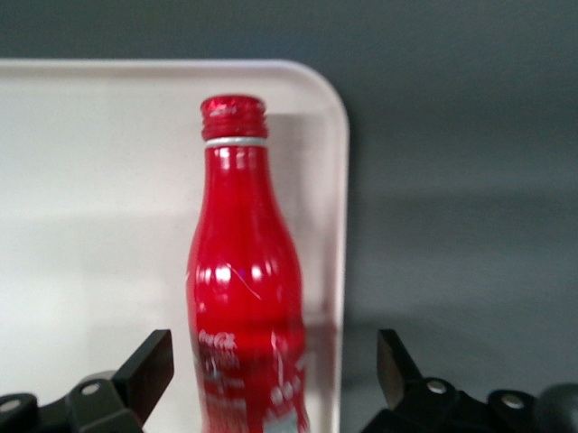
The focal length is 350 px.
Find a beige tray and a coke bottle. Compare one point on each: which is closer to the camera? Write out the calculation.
Beige tray: pixel (90, 198), depth ~ 18.4 cm
Coke bottle: pixel (245, 289), depth ~ 13.8 cm
Compare the depths: 13.8 < 18.4
Closer to the camera: coke bottle
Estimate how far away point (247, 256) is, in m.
0.14
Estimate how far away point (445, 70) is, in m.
0.17
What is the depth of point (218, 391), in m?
0.14
